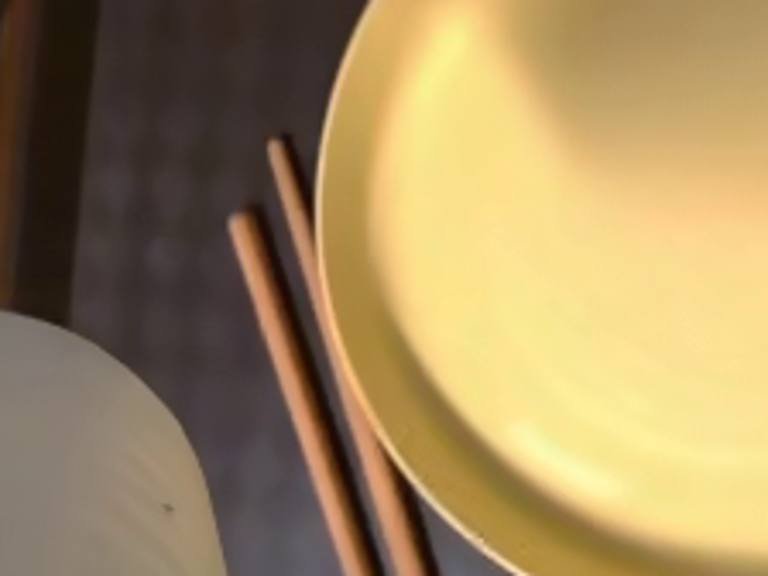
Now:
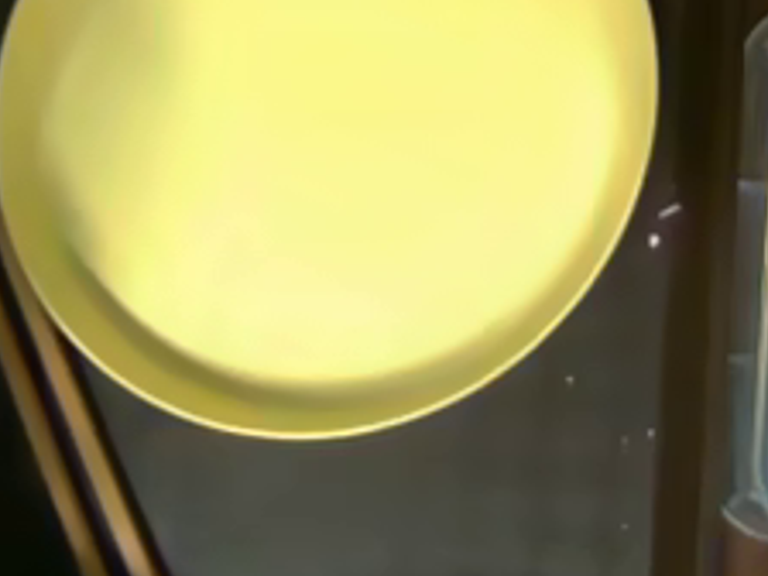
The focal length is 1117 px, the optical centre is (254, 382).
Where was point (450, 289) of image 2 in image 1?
out of view
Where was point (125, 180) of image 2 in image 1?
[475, 260]
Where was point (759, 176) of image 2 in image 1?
out of view
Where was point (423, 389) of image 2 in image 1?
out of view
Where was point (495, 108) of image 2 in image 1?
out of view
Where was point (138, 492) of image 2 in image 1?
out of view
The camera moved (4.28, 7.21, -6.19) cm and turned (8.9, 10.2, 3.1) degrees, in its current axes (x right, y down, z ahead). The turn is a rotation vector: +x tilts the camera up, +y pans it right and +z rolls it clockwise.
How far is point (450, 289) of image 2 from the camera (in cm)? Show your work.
In image 1: out of view, so can't triangulate
Depth by eye: about 30.7 cm
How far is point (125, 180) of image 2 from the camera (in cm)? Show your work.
In image 1: (475, 260)
Lens distortion: small
Corrected for the turn = (475, 260) rotated by (-8.9, -10.2, -3.1) degrees = (270, 429)
Disparity in y = 429 - 180 = 249 px
Pixels from centre = 429 - 382 = 47 px
Depth = (focal length * move down - pixels from centre * move ahead) / disparity = (1117 * 7.21 - 47 * (-6.19)) / 249 = (8053.57 - (-290.93)) / 249 = 8344.5 / 249 = 33.5 cm
